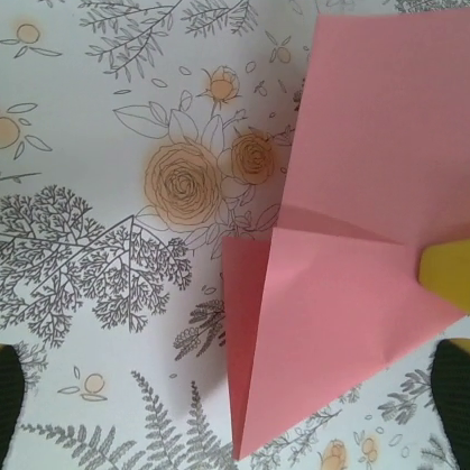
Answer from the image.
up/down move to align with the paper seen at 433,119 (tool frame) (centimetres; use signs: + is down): -2.7
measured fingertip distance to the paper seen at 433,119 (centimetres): 12.8
